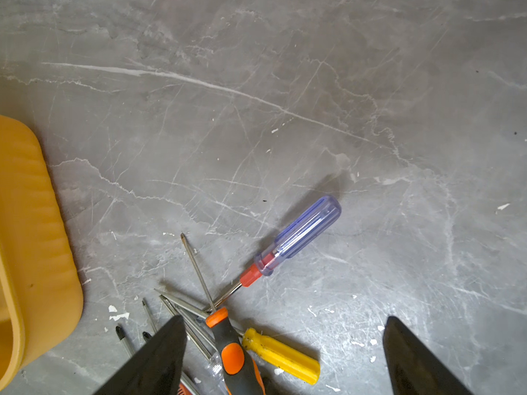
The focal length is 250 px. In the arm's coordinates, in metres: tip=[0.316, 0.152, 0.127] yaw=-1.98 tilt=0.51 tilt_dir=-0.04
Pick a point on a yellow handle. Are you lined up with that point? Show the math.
Yellow handle: pixel (278, 354)
Spot straight below the gripper: (303, 250)
Gap right in the image ≈ -0.019 m
Gap up in the image ≈ -0.077 m
Image right, in the arm's axes = (cos(yaw), sin(yaw)) = (cos(-1.98), sin(-1.98)) = (-0.398, -0.917)
Image up, in the arm's axes = (-sin(yaw), cos(yaw)) = (0.917, -0.398)
Move = gap right × image right + gap up × image up = -0.019 × (-0.398, -0.917) + (-0.077) × (0.917, -0.398) = (-0.063, 0.048) m
New position = tip + move = (0.316, 0.152) + (-0.063, 0.048) = (0.253, 0.200) m
Length of the move = √((-0.063)² + 0.048²) = 0.079 m
Lined up (within 0.02 m)? 0.079 ≥ 0.02, so no
